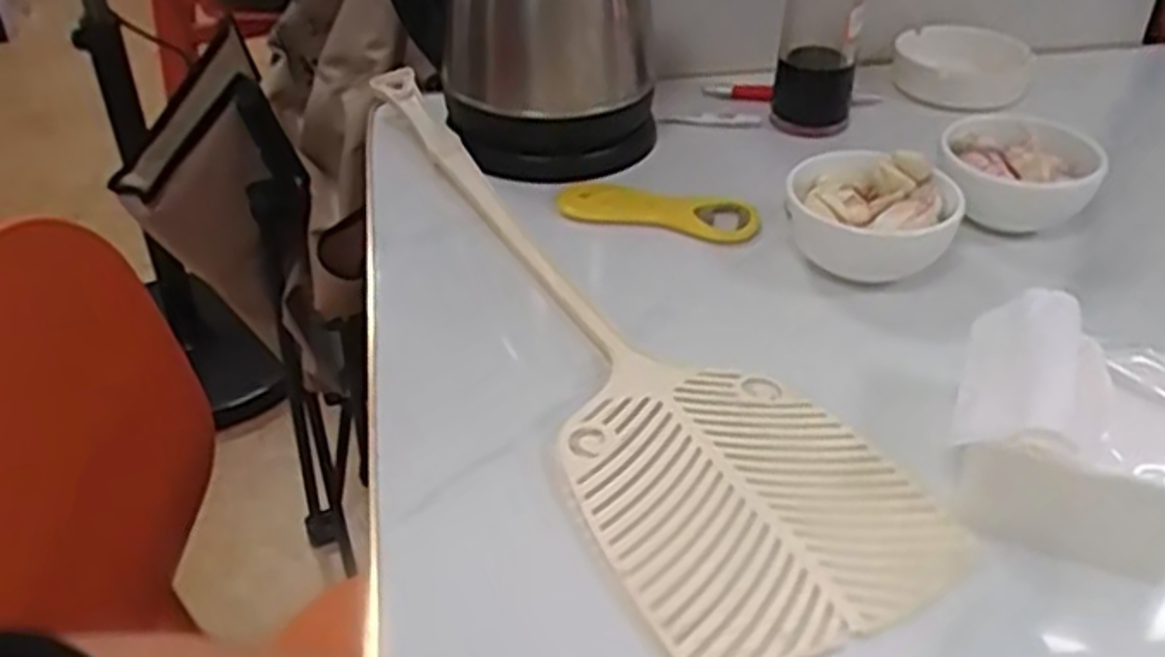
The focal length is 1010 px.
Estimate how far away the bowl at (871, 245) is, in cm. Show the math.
Edge pixels: (786, 214), (965, 214)
Actual size ≈ 10.6 cm
Size in the image = 965 − 786 = 179 px
Distance from the camera = focal length × actual size ÷ size in the image = 1010 × 10.6 ÷ 179 = 59.8 cm
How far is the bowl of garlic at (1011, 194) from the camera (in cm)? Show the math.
Edge pixels: (938, 166), (1108, 166)
Actual size ≈ 10.9 cm
Size in the image = 1108 − 938 = 170 px
Distance from the camera = focal length × actual size ÷ size in the image = 1010 × 10.9 ÷ 170 = 64.8 cm
